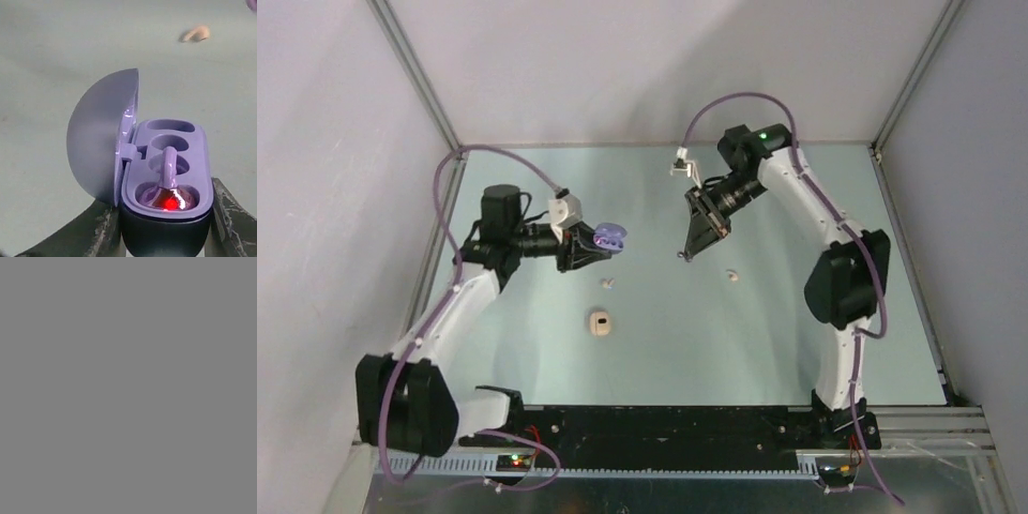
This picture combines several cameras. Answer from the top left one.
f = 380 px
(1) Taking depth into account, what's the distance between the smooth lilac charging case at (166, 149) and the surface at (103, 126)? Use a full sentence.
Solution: Taking depth into account, the smooth lilac charging case at (166, 149) and the surface at (103, 126) are 2.2 cm apart.
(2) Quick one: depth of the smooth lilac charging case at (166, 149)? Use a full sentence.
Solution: Looking through the camera, the smooth lilac charging case at (166, 149) is about 11.8 cm away.
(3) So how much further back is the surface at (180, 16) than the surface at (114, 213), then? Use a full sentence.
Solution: The depth offset of the surface at (180, 16) relative to the surface at (114, 213) is 37.7 cm.
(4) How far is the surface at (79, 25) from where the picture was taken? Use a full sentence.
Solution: The distance between the lens and the surface at (79, 25) is 48.8 cm.
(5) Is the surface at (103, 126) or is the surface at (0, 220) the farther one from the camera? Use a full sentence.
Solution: From the camera's viewpoint, the farther of the surface at (103, 126) and the surface at (0, 220) is the surface at (0, 220).
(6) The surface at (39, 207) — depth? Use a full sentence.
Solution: The surface at (39, 207) appears at a camera distance of 37.3 cm.
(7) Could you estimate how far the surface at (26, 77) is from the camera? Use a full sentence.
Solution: The distance between the lens and the surface at (26, 77) is 45.5 cm.
